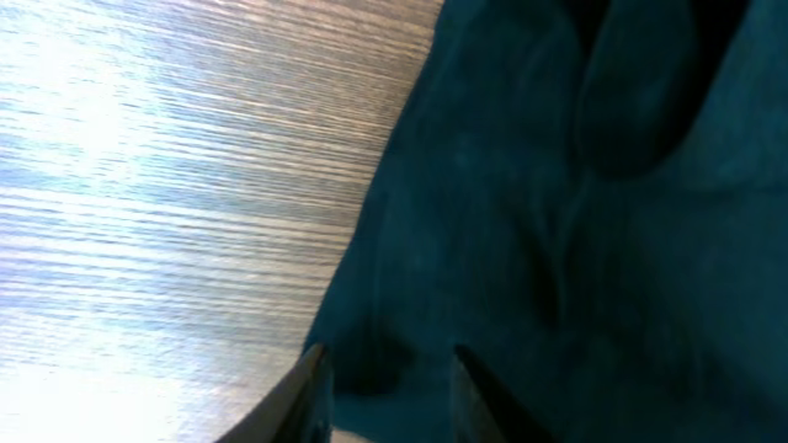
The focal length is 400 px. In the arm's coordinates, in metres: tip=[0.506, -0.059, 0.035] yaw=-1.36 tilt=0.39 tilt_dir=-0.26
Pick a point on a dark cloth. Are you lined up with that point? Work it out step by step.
Dark cloth: pixel (568, 246)
Spot straight below the gripper: (370, 312)
Gap right in the picture ≈ 0.072 m
Gap up in the picture ≈ 0.019 m
Picture right, in the arm's axes = (cos(yaw), sin(yaw)) = (cos(-1.36), sin(-1.36)) = (0.209, -0.978)
Picture up, in the arm's axes = (-sin(yaw), cos(yaw)) = (0.978, 0.209)
Move = gap right * picture right + gap up * picture up = 0.072 * (0.209, -0.978) + 0.019 * (0.978, 0.209) = (0.034, -0.066) m
Target = tip + move = (0.506, -0.059) + (0.034, -0.066) = (0.540, -0.125) m
Length of the move = sqrt(0.034^2 + (-0.066)^2) = 0.074 m
Lined up (within 0.02 m)? 0.074 >= 0.02, so no
